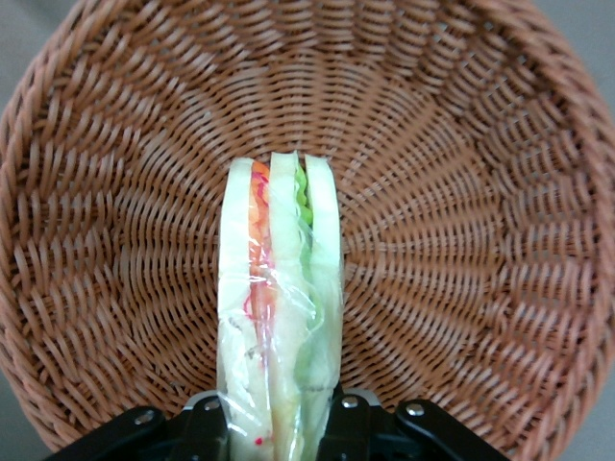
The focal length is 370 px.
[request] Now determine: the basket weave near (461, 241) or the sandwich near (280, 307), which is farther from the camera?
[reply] basket weave
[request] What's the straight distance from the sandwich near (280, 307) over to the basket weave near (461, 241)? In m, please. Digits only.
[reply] 0.12
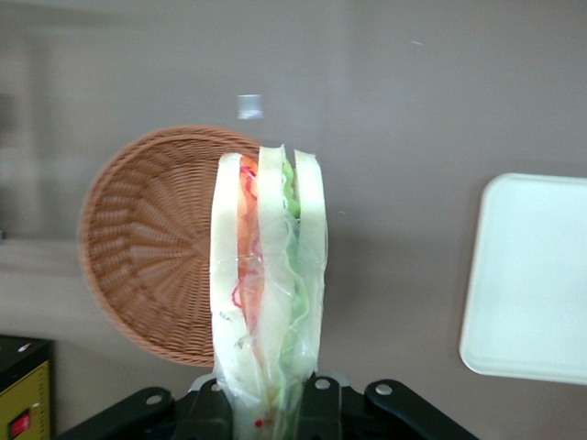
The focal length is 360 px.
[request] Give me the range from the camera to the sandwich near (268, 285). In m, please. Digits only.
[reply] 0.12
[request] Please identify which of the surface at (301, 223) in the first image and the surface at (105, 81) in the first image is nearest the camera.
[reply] surface at (301, 223) in the first image
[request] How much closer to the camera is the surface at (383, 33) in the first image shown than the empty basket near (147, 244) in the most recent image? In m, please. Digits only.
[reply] 0.28
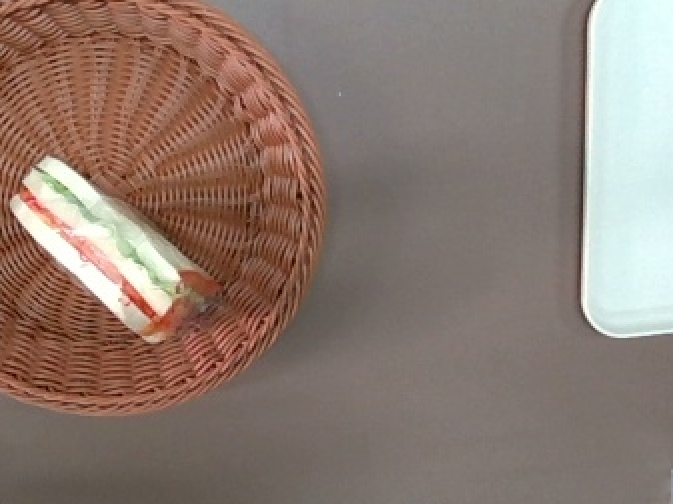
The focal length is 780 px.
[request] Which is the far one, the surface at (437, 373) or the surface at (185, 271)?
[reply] surface at (437, 373)
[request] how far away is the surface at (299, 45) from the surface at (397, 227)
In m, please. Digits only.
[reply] 0.15
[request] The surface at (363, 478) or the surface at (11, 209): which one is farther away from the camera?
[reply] surface at (363, 478)
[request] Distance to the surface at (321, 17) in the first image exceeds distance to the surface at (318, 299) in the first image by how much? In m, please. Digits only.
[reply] 0.04
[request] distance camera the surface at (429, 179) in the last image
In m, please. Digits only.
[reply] 0.57
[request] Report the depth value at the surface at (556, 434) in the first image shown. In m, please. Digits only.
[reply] 0.17
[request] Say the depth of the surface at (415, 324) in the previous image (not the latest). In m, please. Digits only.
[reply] 0.47
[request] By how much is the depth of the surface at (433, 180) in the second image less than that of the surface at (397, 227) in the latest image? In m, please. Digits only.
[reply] 0.13
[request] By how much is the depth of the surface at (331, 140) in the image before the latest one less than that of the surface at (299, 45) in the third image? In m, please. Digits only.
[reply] 0.09
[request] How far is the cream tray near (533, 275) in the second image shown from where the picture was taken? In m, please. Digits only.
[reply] 0.45
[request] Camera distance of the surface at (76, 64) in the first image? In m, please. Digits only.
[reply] 0.16
